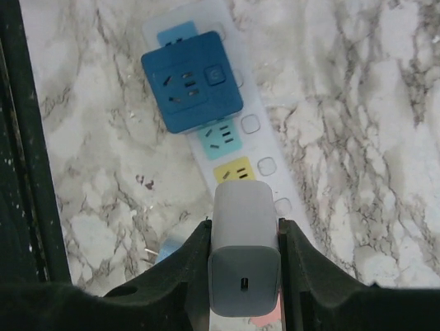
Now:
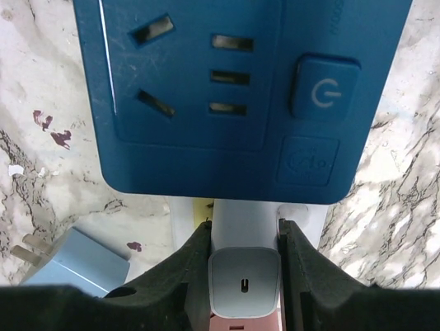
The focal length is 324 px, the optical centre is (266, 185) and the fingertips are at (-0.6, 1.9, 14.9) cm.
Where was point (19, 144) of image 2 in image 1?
[132, 197]
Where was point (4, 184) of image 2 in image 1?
[129, 224]
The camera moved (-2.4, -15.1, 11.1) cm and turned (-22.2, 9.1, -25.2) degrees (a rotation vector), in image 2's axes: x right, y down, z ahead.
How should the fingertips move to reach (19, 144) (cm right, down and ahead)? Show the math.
Same point in image 1: (132, 197)
Lens distortion: small
With the camera's turn undone = (132, 197) rotated by (22.2, -9.1, 25.2) degrees = (90, -20)
Parallax in y = -20 - 144 = -164 px
Pixels from centre = -20 - 185 = -205 px
Depth = (focal length * move down - pixels from centre * move ahead) / parallax = (324 * (-15.1) - (-205) * 11.1) / (-164) = (-4892.4 - (-2275.5)) / (-164) = -2616.9 / (-164) = 16.0 cm
Right of the camera ≈ -12.4 cm
Down from the camera ≈ -2.0 cm
Offset = (right, down, depth) - fingertips = (-12.4, -2.0, 16.0) - (-0.6, 1.9, 14.9) = (-11.8, -3.9, 1.1) cm
If I closed now, would that point be between the fingertips? no
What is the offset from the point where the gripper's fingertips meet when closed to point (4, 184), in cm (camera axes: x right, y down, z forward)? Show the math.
Same point in image 1: (129, 224)
Lens distortion: small
With the camera's turn undone = (129, 224) rotated by (22.2, -9.1, 25.2) degrees = (78, 11)
Parallax in y = 11 - 184 = -173 px
Pixels from centre = 11 - 185 = -174 px
Depth = (focal length * move down - pixels from centre * move ahead) / parallax = (324 * (-15.1) - (-174) * 11.1) / (-173) = (-4892.4 - (-1931.4)) / (-173) = -2961 / (-173) = 17.1 cm
Right of the camera ≈ -14.0 cm
Down from the camera ≈ -0.1 cm
Offset = (right, down, depth) - fingertips = (-14.0, -0.1, 17.1) - (-0.6, 1.9, 14.9) = (-13.4, -2.0, 2.2) cm
If I closed now, would that point be between the fingertips? no
